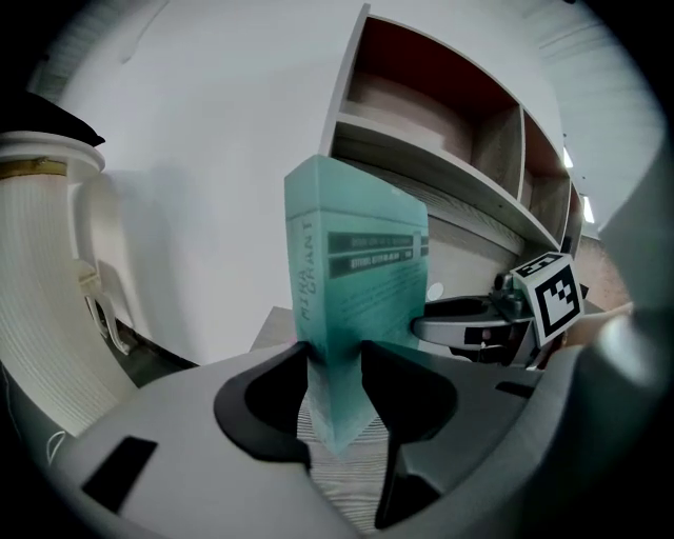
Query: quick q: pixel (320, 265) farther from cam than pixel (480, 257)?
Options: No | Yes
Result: No
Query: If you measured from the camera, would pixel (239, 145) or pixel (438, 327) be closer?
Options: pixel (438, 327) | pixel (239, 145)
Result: pixel (438, 327)
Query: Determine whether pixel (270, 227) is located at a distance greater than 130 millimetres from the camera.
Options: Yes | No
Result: Yes
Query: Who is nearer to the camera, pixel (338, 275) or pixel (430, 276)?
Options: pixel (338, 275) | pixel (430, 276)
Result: pixel (338, 275)
